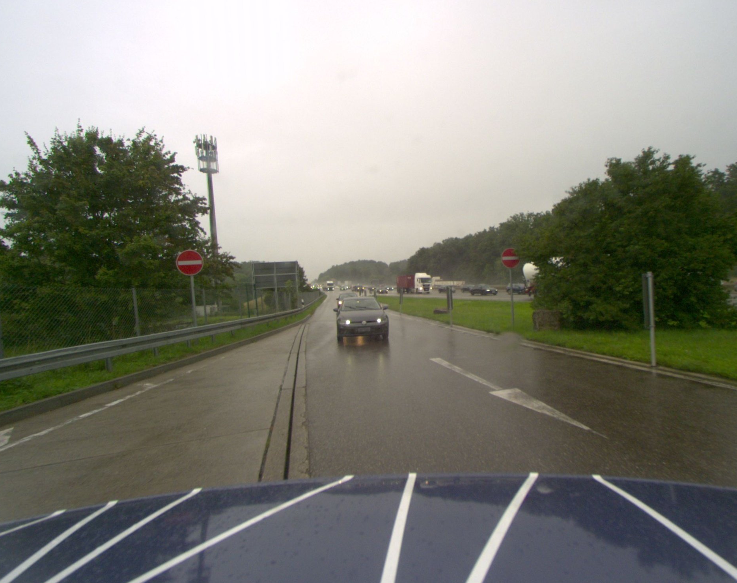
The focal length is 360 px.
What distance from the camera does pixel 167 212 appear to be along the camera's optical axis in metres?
17.4

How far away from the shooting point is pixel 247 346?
41.3ft

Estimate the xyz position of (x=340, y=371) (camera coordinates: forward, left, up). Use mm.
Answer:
(7950, 536, -1753)

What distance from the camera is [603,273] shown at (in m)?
9.49

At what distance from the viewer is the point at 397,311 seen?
28002mm

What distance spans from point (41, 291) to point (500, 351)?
16938mm

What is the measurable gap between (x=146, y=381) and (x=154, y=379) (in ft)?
0.78

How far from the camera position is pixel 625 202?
9.39 m

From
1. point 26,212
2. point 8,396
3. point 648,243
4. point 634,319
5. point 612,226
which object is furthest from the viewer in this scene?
point 26,212

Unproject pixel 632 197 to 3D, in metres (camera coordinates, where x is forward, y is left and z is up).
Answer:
(10.28, -8.30, 2.93)

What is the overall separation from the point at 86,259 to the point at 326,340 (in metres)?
9.39

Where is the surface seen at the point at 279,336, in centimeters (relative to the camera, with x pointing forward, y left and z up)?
(1586, 361, -191)

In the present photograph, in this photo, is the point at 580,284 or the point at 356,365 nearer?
the point at 356,365

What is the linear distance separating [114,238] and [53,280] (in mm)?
2438

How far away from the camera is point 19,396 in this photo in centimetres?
677

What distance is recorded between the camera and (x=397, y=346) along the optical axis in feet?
36.5

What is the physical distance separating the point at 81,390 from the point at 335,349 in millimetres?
5791

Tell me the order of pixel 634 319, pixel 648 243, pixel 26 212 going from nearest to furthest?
pixel 648 243 < pixel 634 319 < pixel 26 212

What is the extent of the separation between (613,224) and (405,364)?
781 centimetres

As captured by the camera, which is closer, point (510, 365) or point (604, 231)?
point (510, 365)

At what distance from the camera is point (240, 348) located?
1212 centimetres

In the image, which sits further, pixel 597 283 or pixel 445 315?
pixel 445 315

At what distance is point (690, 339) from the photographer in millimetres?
8479
